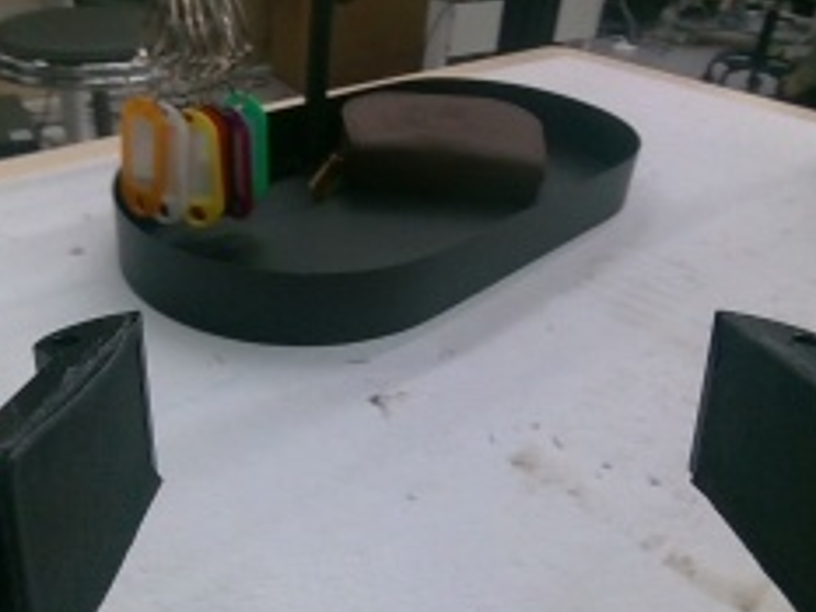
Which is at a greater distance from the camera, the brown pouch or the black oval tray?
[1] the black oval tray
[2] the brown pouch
[2]
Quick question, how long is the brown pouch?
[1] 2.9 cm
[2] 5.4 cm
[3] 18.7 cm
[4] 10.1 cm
[4]
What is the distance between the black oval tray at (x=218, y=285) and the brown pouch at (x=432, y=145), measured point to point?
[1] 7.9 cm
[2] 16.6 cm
[2]
